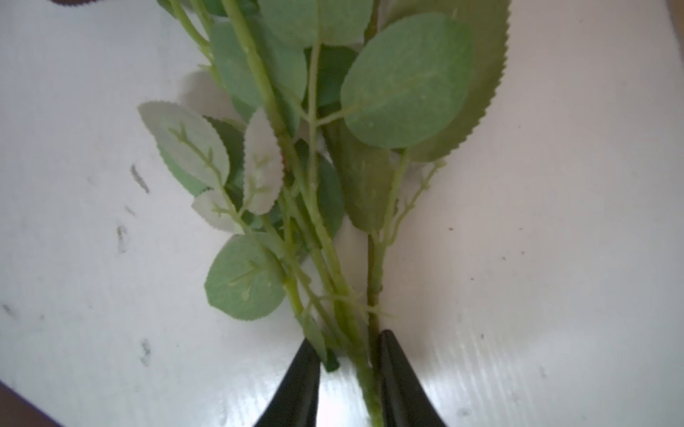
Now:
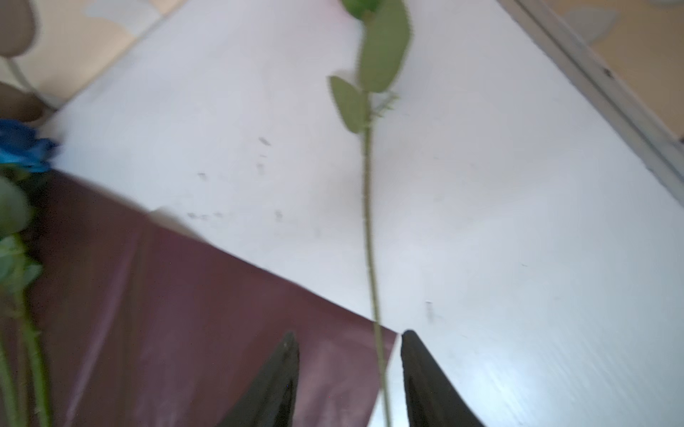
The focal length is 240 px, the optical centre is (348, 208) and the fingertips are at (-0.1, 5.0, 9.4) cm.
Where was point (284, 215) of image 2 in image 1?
[156, 352]
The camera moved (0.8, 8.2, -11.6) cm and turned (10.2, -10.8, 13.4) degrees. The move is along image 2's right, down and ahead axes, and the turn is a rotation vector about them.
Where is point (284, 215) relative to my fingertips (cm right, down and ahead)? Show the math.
Match in image 1: (156, 352)
Lens distortion: small
Corrected for the turn = (156, 352) rotated by (-10.2, 10.8, -13.4) degrees = (242, 434)
Shift in y = 434 - 215 = 219 px
Pixels from centre = 434 - 208 = 226 px
Depth = (focal length * move down - pixels from centre * move ahead) / shift = (240 * 8.2 - 226 * (-11.6)) / 219 = (1968 - (-2621.6)) / 219 = 4589.6 / 219 = 21.0 cm
Right of the camera ~ -5.7 cm
Down from the camera ~ 0.5 cm
From the fingertips = (right, down, depth) - fingertips = (-5.7, 0.5, 21.0) - (-0.1, 5.0, 9.4) = (-5.6, -4.5, 11.6) cm
Would closing now pinch that exact spot? no
